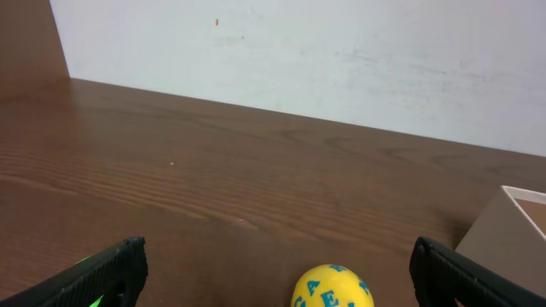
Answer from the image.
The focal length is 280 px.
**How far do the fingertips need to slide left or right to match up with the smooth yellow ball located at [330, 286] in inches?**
1.6 in to the right

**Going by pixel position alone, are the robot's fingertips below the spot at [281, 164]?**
yes

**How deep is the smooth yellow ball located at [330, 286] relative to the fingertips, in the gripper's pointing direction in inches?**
2.7 in

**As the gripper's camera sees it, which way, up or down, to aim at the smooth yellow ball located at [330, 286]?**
down

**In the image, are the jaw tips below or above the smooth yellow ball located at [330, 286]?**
above

